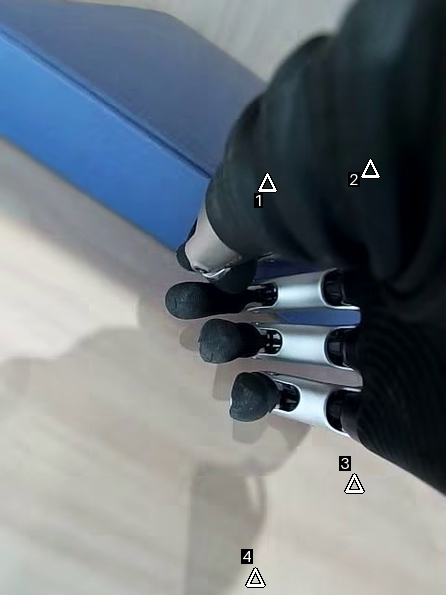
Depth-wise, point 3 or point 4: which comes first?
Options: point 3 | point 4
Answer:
point 4
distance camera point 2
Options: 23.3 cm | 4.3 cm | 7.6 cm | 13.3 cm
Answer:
4.3 cm
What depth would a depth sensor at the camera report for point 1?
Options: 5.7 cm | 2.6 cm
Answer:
5.7 cm
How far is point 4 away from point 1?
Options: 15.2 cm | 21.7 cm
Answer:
15.2 cm
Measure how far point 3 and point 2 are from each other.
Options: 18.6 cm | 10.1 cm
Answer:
18.6 cm
